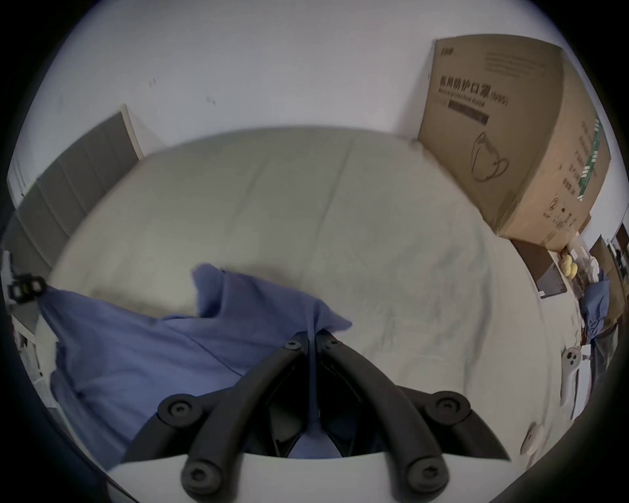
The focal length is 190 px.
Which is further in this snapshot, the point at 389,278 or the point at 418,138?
the point at 418,138

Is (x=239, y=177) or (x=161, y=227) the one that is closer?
(x=161, y=227)

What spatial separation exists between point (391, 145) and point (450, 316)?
554mm

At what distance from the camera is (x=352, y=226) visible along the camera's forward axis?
270 mm

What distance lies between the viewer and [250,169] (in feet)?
1.218

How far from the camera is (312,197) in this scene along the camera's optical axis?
1.007ft

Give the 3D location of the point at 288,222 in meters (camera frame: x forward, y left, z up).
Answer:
(0.269, 0.039, 0.043)

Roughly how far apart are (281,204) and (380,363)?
10.30 inches

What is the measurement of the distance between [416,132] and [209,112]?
94.4cm

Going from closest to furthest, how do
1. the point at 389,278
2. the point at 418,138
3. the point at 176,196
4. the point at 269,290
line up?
the point at 269,290 < the point at 389,278 < the point at 176,196 < the point at 418,138

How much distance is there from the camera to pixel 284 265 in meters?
0.226

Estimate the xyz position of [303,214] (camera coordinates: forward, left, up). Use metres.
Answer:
(0.280, 0.018, 0.057)

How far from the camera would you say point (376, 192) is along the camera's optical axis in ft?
1.079

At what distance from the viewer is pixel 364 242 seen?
25.1 cm

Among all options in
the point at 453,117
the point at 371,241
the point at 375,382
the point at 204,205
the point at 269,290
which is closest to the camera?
the point at 375,382

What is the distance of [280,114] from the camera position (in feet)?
2.100

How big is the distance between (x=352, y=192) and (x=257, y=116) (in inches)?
26.07

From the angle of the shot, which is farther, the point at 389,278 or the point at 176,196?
the point at 176,196

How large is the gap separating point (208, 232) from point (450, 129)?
0.734 m

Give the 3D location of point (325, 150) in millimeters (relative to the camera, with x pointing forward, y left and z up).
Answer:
(441, -28, 267)

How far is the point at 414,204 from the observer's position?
315mm

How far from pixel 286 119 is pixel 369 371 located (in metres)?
0.866

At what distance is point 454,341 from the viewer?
0.165 m
